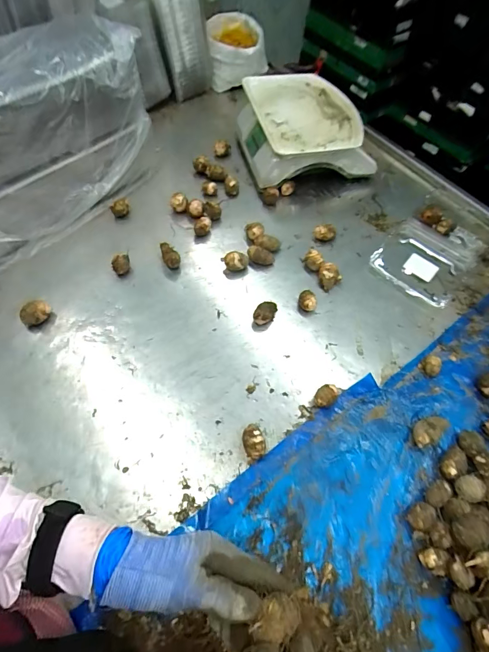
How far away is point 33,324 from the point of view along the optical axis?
26.25 inches

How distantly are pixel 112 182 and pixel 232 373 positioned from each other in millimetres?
468

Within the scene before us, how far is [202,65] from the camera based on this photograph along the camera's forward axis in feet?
3.011

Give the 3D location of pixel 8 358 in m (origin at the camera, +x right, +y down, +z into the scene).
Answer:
(-0.399, 0.054, 0.649)

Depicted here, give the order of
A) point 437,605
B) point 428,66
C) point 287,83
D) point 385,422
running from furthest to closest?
1. point 428,66
2. point 287,83
3. point 385,422
4. point 437,605

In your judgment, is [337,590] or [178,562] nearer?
[178,562]

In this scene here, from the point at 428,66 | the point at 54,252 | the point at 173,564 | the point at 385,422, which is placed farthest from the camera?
the point at 428,66

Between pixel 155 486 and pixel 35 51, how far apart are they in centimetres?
71.3

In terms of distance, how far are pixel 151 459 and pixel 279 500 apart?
0.198 meters

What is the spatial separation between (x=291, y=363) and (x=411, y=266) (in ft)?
1.109

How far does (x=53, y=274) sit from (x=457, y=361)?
2.532 feet

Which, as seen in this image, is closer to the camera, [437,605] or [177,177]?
[437,605]

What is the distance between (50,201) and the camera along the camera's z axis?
70.8cm

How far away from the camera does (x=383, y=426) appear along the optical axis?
23.78 inches

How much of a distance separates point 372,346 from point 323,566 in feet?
1.179

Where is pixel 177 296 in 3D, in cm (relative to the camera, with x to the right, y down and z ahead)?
(-12.6, -5.6, 72.0)

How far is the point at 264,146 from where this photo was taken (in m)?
0.803

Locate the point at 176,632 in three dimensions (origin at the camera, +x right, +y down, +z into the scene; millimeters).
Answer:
(-82, 369, 459)

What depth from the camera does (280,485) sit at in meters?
0.557

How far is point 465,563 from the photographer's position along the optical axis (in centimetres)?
47.0

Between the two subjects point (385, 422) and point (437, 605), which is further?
point (385, 422)

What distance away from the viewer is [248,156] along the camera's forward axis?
888 mm

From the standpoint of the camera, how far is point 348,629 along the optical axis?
465 mm
